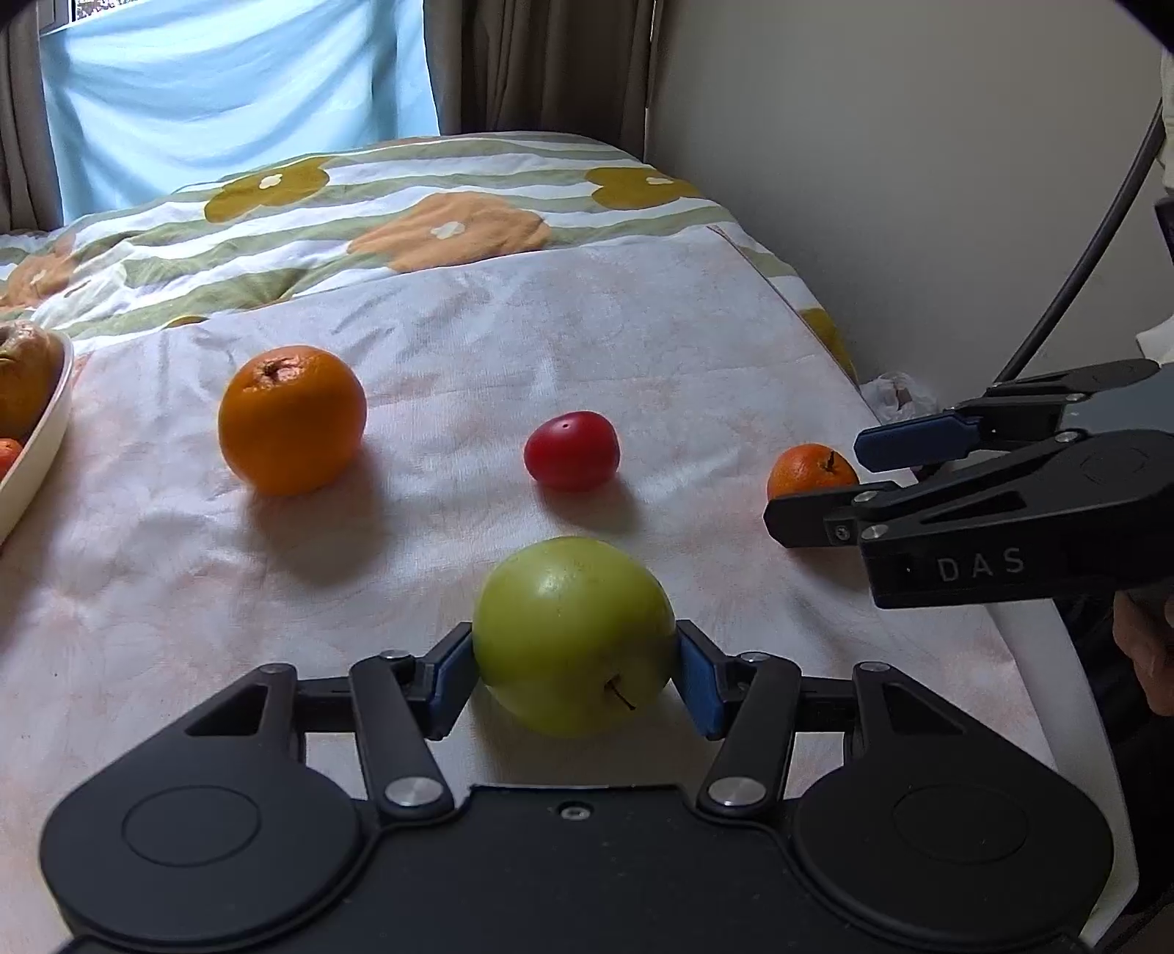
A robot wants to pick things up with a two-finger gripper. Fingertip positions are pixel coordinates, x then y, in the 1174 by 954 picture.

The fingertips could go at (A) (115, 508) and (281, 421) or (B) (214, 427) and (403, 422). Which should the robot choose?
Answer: B

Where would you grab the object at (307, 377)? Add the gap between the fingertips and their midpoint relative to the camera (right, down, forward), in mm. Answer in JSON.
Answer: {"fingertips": [[205, 480], [390, 396]], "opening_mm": 83, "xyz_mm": [-108, -28, 192]}

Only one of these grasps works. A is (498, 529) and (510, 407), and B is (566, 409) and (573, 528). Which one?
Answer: B

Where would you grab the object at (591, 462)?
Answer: [[569, 409], [576, 531]]

